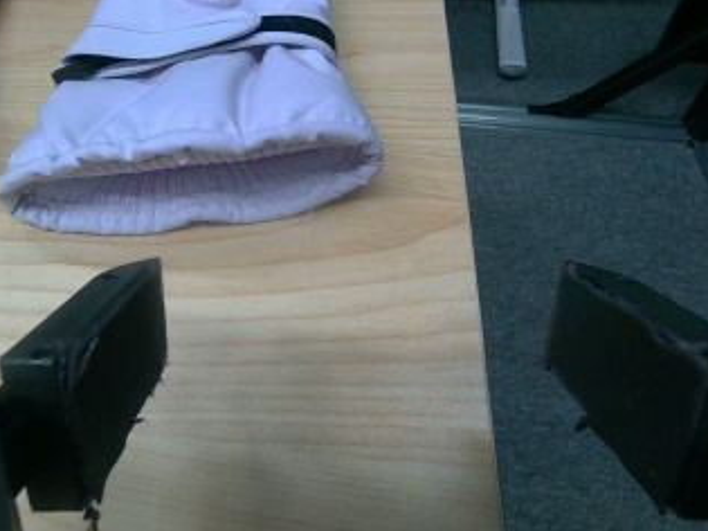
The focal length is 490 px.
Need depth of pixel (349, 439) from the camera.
115 millimeters
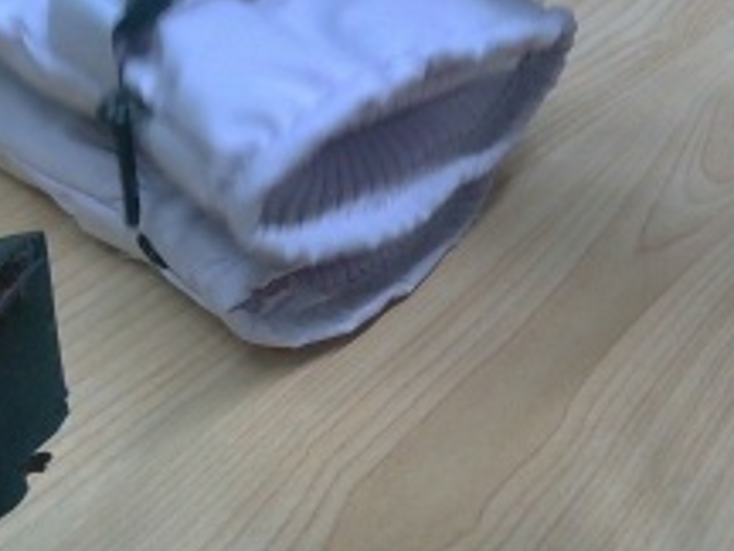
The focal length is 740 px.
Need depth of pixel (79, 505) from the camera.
143 millimeters
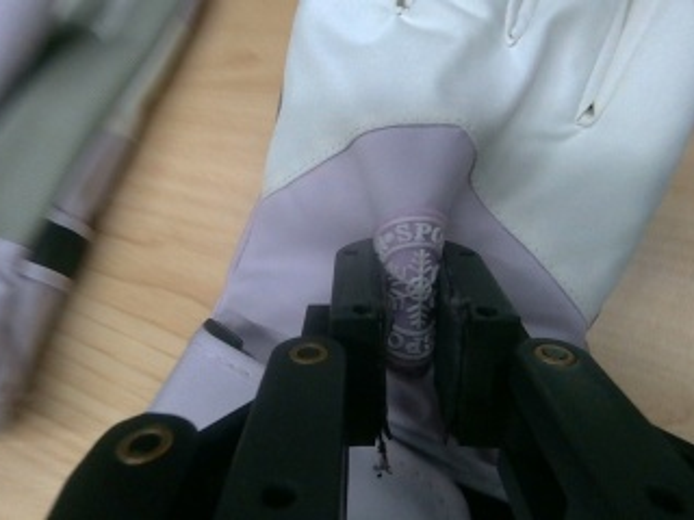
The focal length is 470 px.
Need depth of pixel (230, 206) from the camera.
183 millimeters
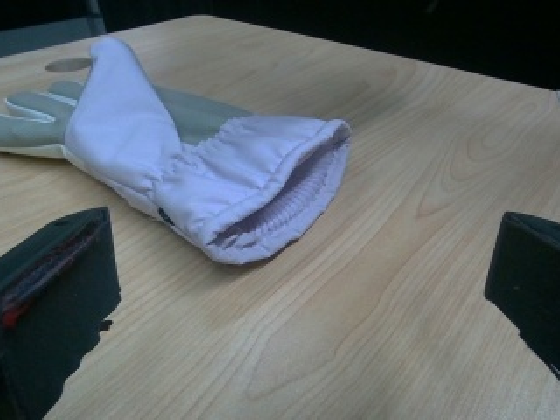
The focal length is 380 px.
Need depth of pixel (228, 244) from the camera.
161 millimeters
